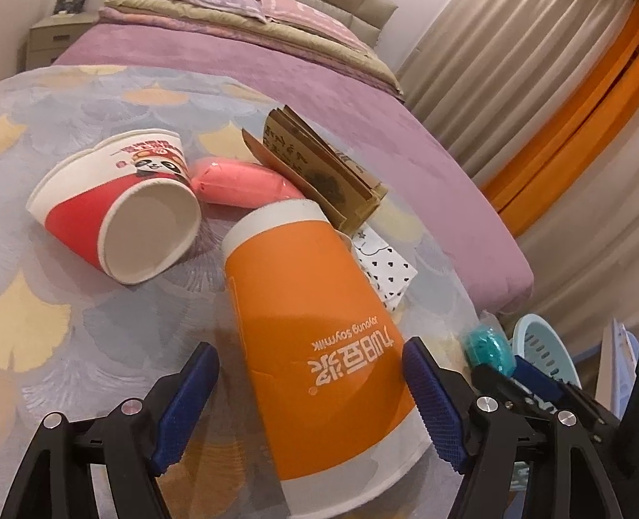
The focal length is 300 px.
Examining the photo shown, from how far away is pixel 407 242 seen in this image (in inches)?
9.50

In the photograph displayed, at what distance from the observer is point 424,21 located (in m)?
1.83

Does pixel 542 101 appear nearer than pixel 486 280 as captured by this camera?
No

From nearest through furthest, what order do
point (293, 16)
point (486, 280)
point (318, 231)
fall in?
point (318, 231) → point (486, 280) → point (293, 16)

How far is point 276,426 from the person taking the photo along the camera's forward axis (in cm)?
9.1

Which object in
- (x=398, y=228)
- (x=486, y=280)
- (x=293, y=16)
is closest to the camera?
(x=398, y=228)

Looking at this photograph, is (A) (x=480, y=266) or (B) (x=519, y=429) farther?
(A) (x=480, y=266)

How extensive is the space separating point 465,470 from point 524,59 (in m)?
2.24

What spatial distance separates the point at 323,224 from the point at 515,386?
0.15 meters

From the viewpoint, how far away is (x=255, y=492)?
9.3cm

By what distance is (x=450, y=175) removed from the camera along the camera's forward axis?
1.12 metres

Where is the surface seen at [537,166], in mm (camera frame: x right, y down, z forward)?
(1283, -556, 1378)

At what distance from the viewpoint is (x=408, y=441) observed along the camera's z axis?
0.09m

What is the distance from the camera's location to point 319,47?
4.106ft

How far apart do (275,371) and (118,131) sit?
185mm

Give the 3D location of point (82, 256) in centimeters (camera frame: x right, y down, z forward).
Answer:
(-10.3, -0.2, 10.3)

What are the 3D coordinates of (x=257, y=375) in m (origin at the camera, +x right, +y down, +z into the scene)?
(-0.022, 0.041, 0.101)

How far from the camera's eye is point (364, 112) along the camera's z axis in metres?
1.06

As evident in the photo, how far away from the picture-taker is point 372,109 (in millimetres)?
1159

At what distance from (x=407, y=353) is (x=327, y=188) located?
105 mm

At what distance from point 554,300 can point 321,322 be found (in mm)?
1821

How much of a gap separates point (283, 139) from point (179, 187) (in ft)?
0.27

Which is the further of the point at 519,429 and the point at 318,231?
the point at 318,231
